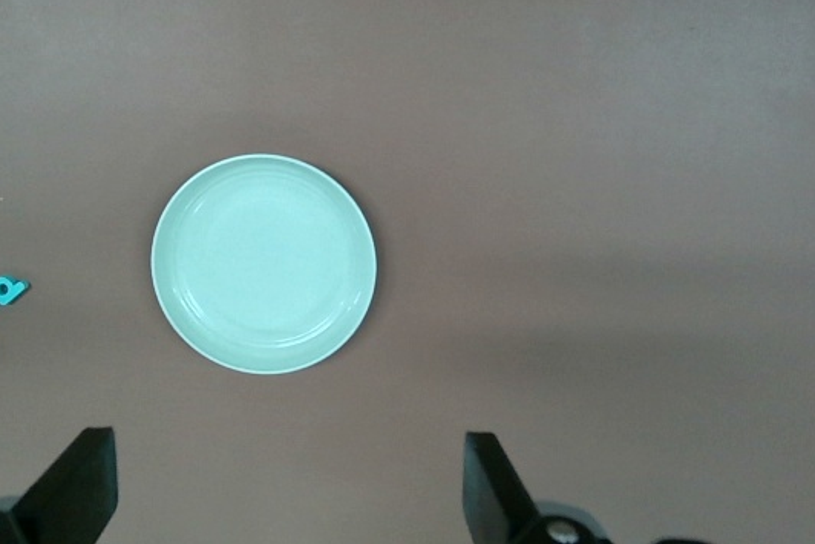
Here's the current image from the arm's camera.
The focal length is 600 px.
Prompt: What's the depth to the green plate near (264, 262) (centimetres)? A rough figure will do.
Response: 54

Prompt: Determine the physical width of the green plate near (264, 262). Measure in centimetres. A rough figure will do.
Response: 20

